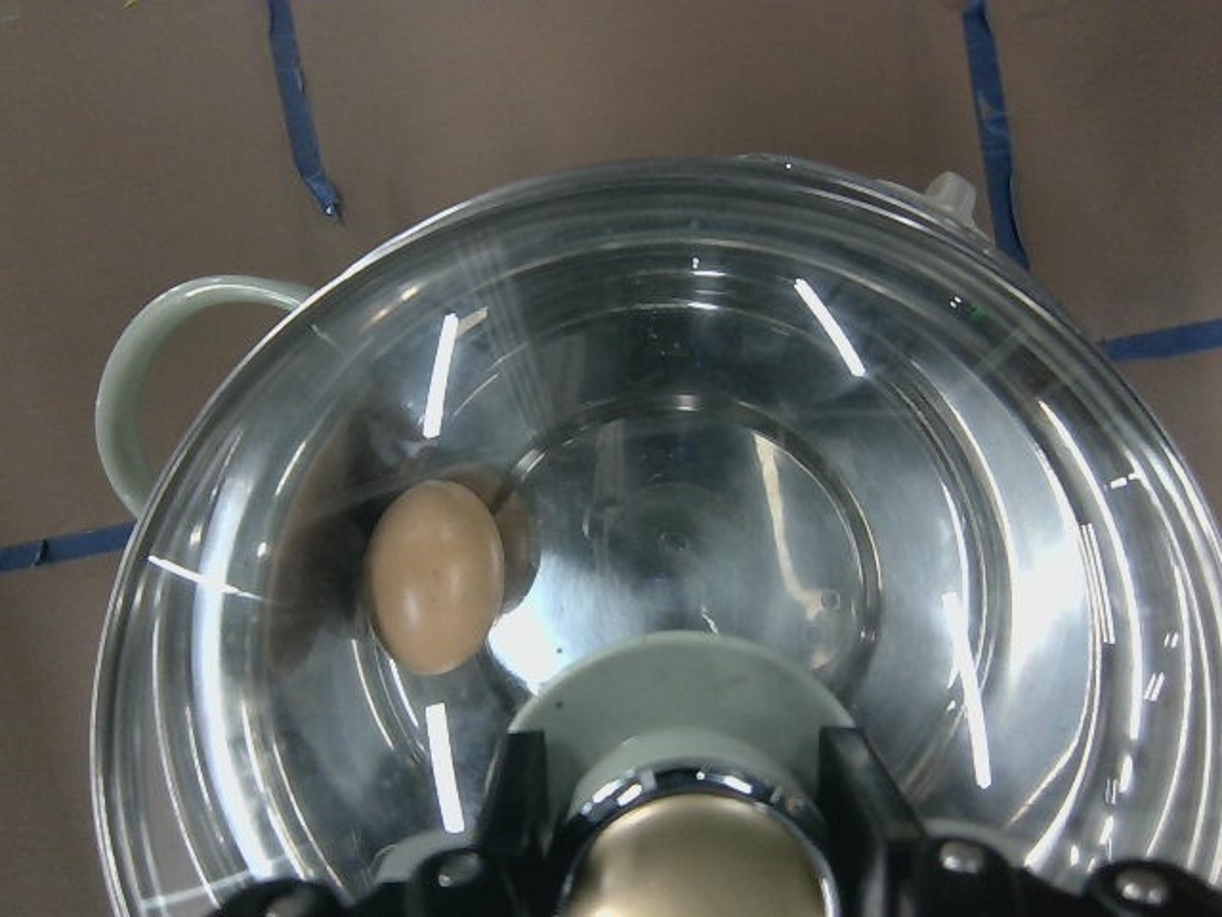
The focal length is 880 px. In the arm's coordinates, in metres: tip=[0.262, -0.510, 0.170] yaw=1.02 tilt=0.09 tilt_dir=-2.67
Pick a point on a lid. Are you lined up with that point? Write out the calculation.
Lid: at (749, 400)
Spot straight below the gripper: (682, 784)
Offset right in the image ≈ 0.021 m
Offset up in the image ≈ 0.071 m
Image right, in the arm's axes = (cos(yaw), sin(yaw)) = (cos(1.02), sin(1.02)) = (0.523, 0.852)
Image up, in the arm's axes = (-sin(yaw), cos(yaw)) = (-0.852, 0.523)
Move = offset right * image right + offset up * image up = 0.021 * (0.523, 0.852) + 0.071 * (-0.852, 0.523) = (-0.050, 0.055) m
Target = tip + move = (0.262, -0.510) + (-0.050, 0.055) = (0.212, -0.455) m
Distance to move = sqrt((-0.050)^2 + 0.055^2) = 0.074 m
Lined up (within 0.02 m)? 0.074 >= 0.02, so no
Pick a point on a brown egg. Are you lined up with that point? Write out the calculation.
Brown egg: at (434, 562)
Spot straight below the gripper: (682, 784)
Offset right in the image ≈ -0.073 m
Offset up in the image ≈ 0.025 m
Image right, in the arm's axes = (cos(yaw), sin(yaw)) = (cos(1.02), sin(1.02)) = (0.523, 0.852)
Image up, in the arm's axes = (-sin(yaw), cos(yaw)) = (-0.852, 0.523)
Move = offset right * image right + offset up * image up = -0.073 * (0.523, 0.852) + 0.025 * (-0.852, 0.523) = (-0.059, -0.049) m
Target = tip + move = (0.262, -0.510) + (-0.059, -0.049) = (0.203, -0.559) m
Distance to move = sqrt((-0.059)^2 + (-0.049)^2) = 0.077 m
Lined up (within 0.02 m)? 0.077 >= 0.02, so no
